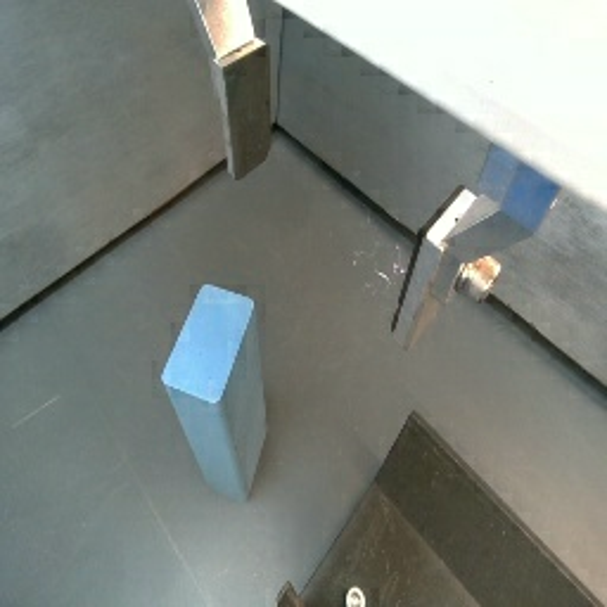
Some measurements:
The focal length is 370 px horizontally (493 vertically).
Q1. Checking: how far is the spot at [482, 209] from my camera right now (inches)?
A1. 3.7

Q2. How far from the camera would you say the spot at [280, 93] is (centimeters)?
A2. 38.3

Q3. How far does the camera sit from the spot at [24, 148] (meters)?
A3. 0.276

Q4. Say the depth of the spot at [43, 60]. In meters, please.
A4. 0.281

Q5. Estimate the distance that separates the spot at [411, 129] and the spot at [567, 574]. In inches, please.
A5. 9.9

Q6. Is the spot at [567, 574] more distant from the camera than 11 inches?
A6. Nope

